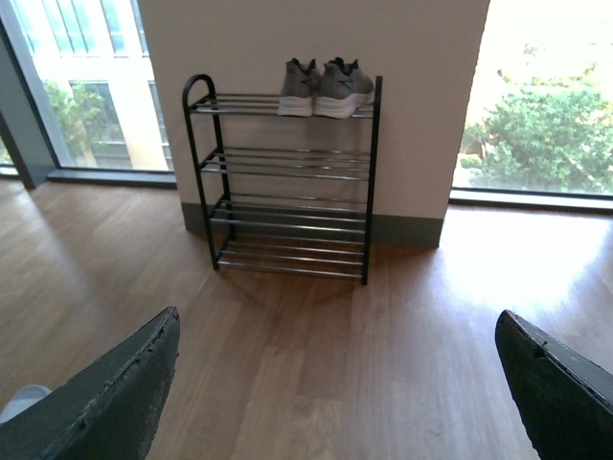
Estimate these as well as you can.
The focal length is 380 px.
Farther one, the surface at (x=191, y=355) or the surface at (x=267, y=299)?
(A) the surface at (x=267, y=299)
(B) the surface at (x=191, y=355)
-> (A)
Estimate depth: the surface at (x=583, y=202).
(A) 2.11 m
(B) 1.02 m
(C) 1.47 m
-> (C)
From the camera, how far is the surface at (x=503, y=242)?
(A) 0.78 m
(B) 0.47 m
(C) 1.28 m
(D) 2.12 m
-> (C)
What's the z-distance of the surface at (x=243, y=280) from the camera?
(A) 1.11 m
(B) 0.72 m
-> (A)
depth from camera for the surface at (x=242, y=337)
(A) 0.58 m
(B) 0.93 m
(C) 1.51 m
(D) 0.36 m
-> (B)
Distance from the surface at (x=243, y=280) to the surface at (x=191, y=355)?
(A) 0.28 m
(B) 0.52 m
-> (A)
